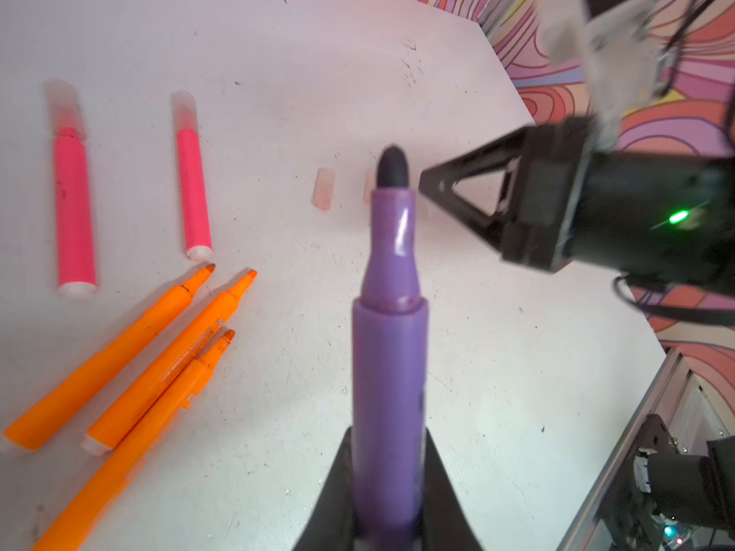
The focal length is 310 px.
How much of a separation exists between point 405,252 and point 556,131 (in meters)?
0.12

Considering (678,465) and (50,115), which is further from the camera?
(678,465)

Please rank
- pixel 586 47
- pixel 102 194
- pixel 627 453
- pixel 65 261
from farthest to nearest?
1. pixel 627 453
2. pixel 102 194
3. pixel 65 261
4. pixel 586 47

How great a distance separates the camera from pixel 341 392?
236mm

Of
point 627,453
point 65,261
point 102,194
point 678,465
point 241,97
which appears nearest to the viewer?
point 65,261

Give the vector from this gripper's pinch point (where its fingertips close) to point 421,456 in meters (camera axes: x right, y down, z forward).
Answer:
(0.007, -0.016, -0.033)

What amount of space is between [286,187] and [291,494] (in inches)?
8.63

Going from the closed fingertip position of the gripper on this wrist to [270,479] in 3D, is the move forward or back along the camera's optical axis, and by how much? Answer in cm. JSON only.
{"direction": "forward", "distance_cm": 10.3}

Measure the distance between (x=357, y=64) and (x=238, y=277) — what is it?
12.19 inches

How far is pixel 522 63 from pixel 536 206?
2.286 feet

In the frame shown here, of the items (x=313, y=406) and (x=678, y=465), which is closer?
(x=313, y=406)

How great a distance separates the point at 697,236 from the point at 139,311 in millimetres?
289

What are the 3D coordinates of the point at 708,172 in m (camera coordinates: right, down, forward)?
(0.140, -0.039, 0.118)

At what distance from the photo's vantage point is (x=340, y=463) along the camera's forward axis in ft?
0.26

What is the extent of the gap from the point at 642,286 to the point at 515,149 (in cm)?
9.1

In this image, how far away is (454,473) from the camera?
0.26m

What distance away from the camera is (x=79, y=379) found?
0.546 ft

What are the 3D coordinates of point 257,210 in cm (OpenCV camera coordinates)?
(-9.0, -5.0, 25.8)

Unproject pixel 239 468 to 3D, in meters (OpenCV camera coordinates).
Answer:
(-0.077, 0.109, 0.193)

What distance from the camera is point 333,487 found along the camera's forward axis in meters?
0.07

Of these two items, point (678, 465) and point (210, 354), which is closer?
point (210, 354)

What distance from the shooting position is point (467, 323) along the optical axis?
32.0 cm

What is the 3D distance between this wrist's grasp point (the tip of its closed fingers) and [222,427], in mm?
143

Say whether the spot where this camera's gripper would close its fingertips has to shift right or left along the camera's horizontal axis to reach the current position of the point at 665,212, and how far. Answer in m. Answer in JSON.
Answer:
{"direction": "right", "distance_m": 0.123}

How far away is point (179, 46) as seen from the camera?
27.9 centimetres

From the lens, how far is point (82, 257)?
0.19m

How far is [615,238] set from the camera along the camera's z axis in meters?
0.14
